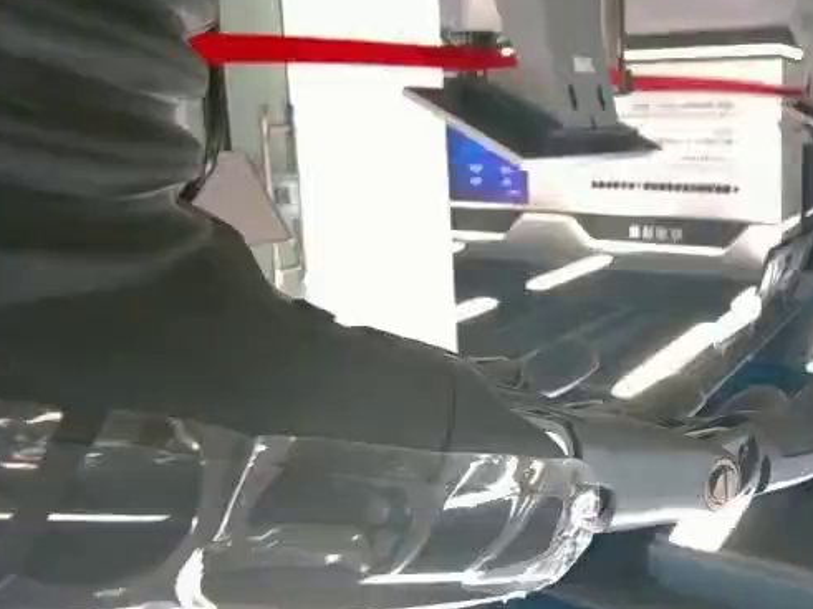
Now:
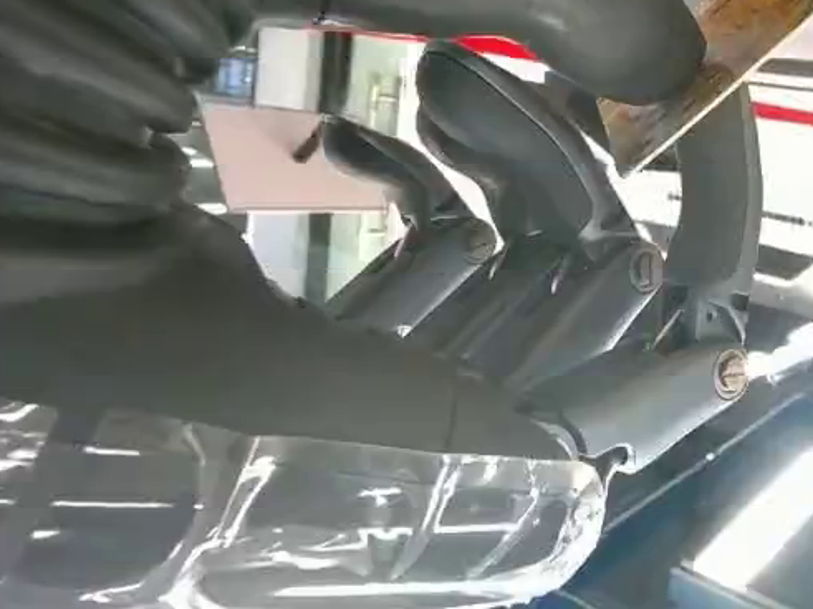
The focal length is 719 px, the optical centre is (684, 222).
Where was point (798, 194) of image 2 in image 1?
[720, 162]
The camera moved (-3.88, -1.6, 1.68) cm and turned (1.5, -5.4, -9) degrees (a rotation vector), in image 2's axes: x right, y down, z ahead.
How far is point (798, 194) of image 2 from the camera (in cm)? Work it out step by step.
Same point in image 1: (720, 162)
Lens distortion: small
Corrected for the turn = (720, 162) rotated by (-1.5, 5.4, 9) degrees = (796, 192)
Disparity in x = 796 - 798 = -2 px, too small to triangulate
Estimated depth ≈ 776.4 cm
